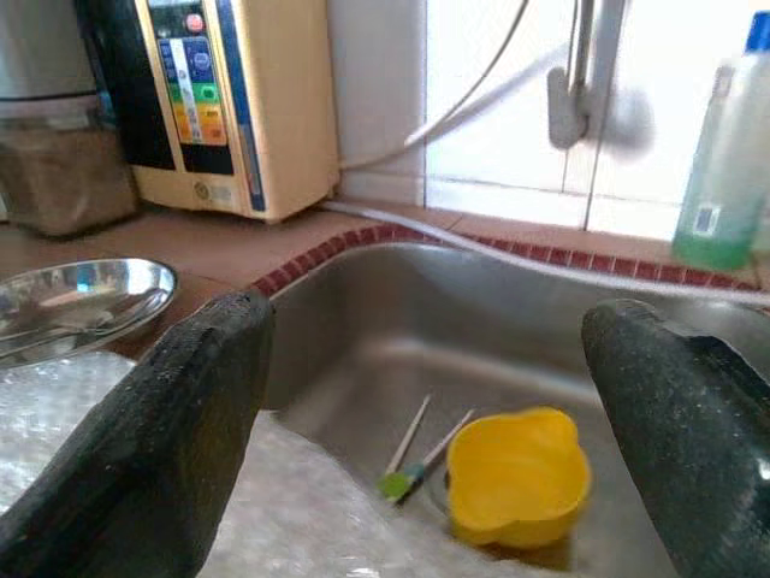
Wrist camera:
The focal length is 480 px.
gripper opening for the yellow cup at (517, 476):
11.1 cm.
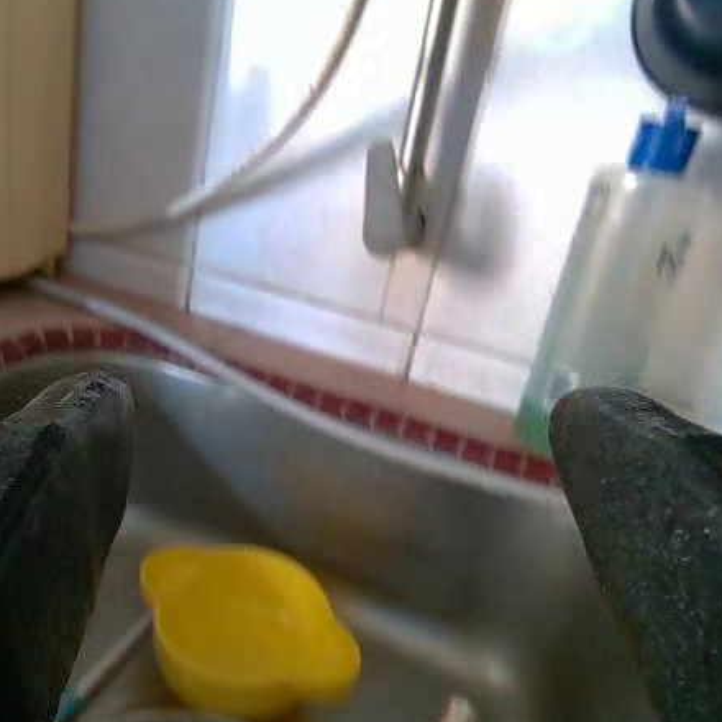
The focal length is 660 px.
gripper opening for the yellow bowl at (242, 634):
11.1 cm.
